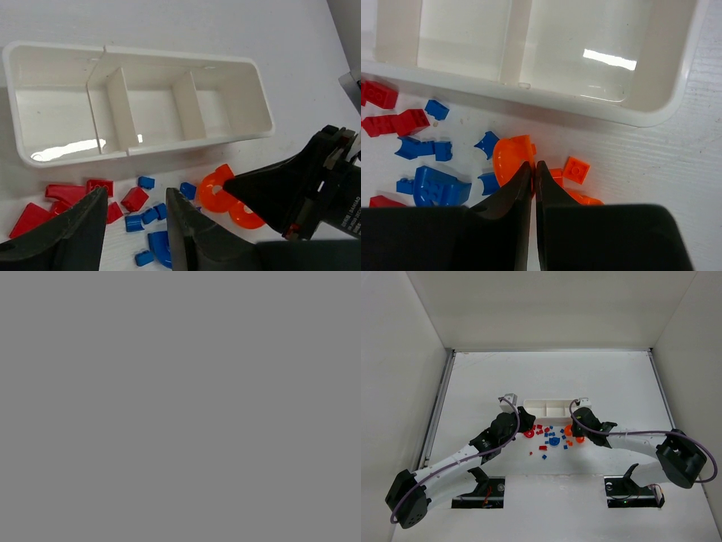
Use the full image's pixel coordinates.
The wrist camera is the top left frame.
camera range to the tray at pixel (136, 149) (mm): 241
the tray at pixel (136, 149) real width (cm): 10.0
